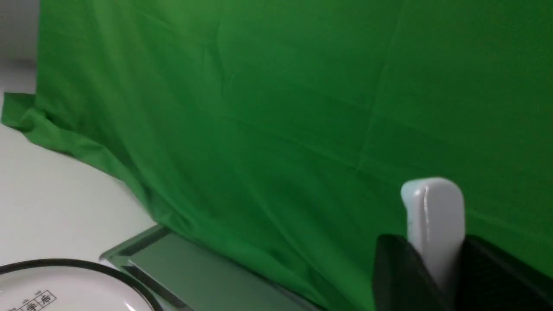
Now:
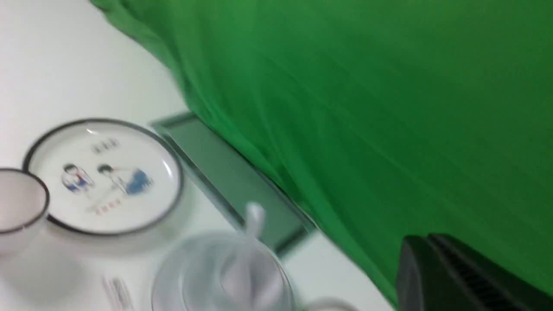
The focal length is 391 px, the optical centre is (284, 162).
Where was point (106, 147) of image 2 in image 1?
[33, 308]
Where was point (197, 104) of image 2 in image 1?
[166, 213]
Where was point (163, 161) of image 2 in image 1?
[128, 305]
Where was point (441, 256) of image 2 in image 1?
on the gripper
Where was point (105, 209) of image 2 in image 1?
out of view
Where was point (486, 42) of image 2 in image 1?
out of view
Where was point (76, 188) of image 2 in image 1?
out of view
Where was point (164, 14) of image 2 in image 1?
[103, 115]
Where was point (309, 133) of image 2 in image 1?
[335, 206]
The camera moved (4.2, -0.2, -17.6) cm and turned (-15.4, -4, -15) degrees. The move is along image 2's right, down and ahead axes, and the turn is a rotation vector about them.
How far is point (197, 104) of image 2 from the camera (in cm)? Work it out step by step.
Match in image 1: (166, 213)
Lens distortion: small
With the camera's turn undone = (166, 213) rotated by (15.4, 4, 15) degrees = (199, 80)
Shift in y = 80 − 104 = -24 px
Pixels from centre = 80 − 162 = -82 px
Depth = (focal length × move down − pixels from centre × move ahead) / shift = (391 × (-0.2) − (-82) × (-17.6)) / (-24) = (-78.2 − 1443.2) / (-24) = -1521.4 / (-24) = 63.4 cm
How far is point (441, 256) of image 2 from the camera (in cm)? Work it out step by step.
Match in image 1: it moves with the camera, so can't triangulate
Depth ≈ 9.6 cm
